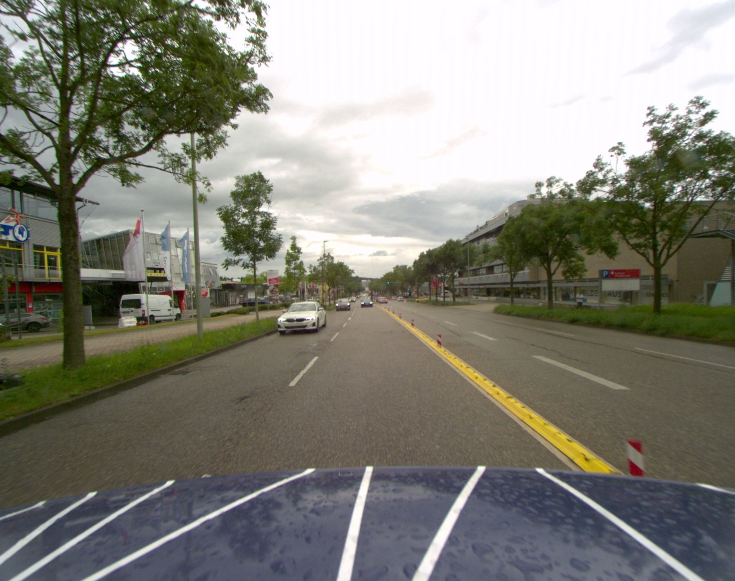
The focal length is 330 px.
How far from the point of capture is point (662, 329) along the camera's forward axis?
1250cm

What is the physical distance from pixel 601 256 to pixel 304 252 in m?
36.3

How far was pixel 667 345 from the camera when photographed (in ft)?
32.6

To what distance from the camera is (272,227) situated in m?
16.1

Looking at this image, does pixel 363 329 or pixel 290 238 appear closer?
pixel 363 329

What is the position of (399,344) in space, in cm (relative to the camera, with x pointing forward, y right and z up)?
(1081, 104, -178)

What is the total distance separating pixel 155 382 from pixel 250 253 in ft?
33.6

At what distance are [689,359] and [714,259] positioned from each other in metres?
32.9

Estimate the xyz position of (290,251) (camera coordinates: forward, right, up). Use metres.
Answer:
(25.70, -5.94, 3.00)

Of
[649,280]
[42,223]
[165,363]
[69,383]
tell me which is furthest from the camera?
[649,280]

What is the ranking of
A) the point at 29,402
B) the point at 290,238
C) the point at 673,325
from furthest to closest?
the point at 290,238
the point at 673,325
the point at 29,402

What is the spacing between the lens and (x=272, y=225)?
16.1m

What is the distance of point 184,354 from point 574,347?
11.3m

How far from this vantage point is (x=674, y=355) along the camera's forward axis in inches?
329

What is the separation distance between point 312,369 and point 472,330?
9146 mm

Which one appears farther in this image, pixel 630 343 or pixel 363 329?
pixel 363 329

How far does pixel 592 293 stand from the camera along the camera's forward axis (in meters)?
43.2

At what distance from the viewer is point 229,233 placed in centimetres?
1537

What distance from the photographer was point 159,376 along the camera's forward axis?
7.35 m

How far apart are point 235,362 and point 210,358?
1.12 metres

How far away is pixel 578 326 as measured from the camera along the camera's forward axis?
16.0m

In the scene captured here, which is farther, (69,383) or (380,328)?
(380,328)

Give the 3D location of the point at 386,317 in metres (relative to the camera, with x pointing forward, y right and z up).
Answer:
(23.60, 1.33, -1.96)
